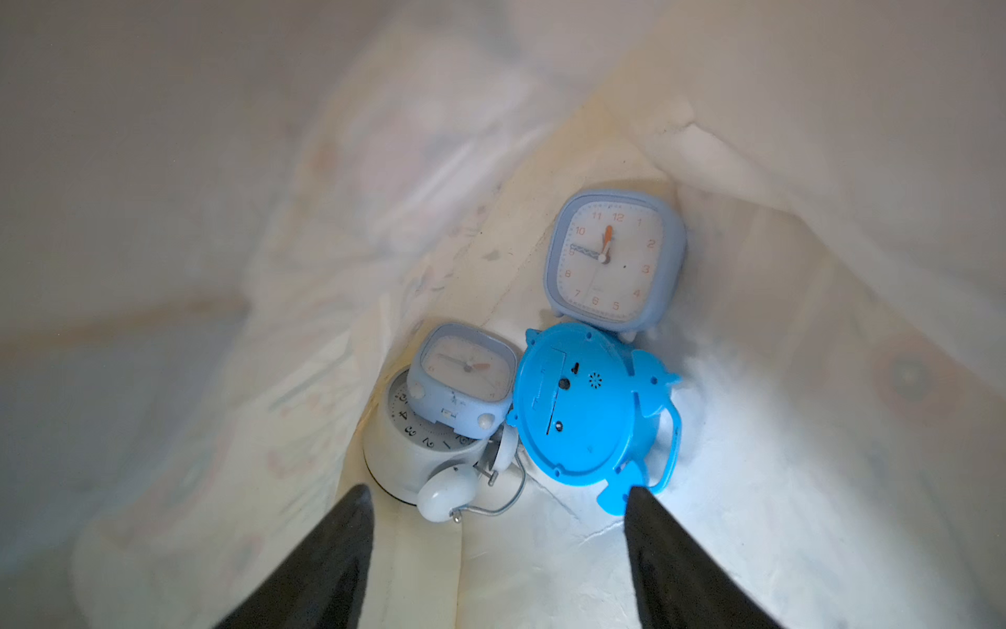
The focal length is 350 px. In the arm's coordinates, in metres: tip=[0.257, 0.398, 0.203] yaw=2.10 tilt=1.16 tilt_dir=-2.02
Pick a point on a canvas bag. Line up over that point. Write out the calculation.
Canvas bag: pixel (773, 479)
Spot straight below the gripper: (752, 490)
Gap right in the image ≈ 0.011 m
Gap up in the image ≈ 0.005 m
Image right, in the arm's axes = (cos(yaw), sin(yaw)) = (cos(2.10), sin(2.10)) = (-0.505, 0.863)
Image up, in the arm's axes = (-sin(yaw), cos(yaw)) = (-0.863, -0.505)
Move = gap right * image right + gap up * image up = 0.011 * (-0.505, 0.863) + 0.005 * (-0.863, -0.505) = (-0.010, 0.007) m
Target = tip + move = (0.257, 0.398) + (-0.010, 0.007) = (0.247, 0.405) m
Distance to move = sqrt((-0.010)^2 + 0.007^2) = 0.012 m
Lined up before the move (within 0.02 m)? 0.012 < 0.02, so yes
